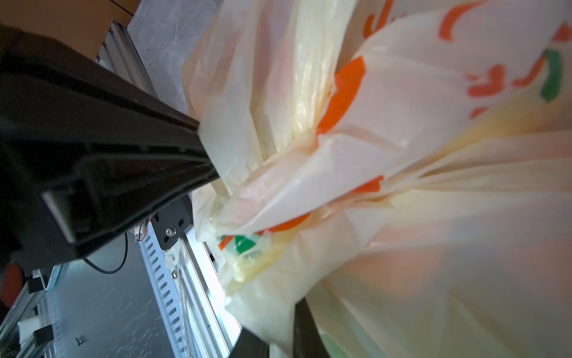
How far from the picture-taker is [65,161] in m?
0.056

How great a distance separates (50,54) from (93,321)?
1.538 ft

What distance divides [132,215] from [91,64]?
5.7 centimetres

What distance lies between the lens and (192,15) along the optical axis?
0.917 feet

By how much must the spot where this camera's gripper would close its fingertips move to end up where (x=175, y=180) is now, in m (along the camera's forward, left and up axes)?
(0.004, 0.050, 0.047)

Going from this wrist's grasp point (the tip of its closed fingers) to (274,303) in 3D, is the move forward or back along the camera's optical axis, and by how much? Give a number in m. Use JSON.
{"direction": "back", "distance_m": 0.021}

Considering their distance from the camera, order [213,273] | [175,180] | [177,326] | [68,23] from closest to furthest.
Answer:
[175,180], [213,273], [177,326], [68,23]

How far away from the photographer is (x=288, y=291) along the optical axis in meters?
0.076

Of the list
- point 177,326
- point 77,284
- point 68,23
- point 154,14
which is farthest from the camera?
point 77,284

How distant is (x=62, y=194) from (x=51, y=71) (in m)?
0.036

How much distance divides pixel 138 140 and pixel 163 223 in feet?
0.790

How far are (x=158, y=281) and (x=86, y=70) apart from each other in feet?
0.936

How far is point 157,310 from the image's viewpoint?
0.894 feet

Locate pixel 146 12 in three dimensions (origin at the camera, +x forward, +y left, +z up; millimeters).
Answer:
(336, 223, 253)

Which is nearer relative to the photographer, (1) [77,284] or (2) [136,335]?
(2) [136,335]

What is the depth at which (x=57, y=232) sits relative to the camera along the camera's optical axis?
0.067 m

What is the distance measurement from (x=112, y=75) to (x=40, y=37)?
0.020 metres

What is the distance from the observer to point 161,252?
0.276m

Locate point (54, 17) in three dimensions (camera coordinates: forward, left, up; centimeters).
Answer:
(34.0, 38.3, 24.7)

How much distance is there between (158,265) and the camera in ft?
0.913

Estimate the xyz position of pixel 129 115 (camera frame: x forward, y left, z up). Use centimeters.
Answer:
(7.0, 5.2, 1.9)

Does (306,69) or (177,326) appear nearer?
(306,69)

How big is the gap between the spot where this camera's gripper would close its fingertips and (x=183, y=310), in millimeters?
223

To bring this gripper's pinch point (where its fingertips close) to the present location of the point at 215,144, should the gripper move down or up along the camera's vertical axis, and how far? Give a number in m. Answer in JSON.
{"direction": "up", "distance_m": 0.062}

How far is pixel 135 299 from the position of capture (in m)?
0.296

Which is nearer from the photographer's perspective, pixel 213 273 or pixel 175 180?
pixel 175 180

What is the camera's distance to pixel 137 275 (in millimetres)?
298
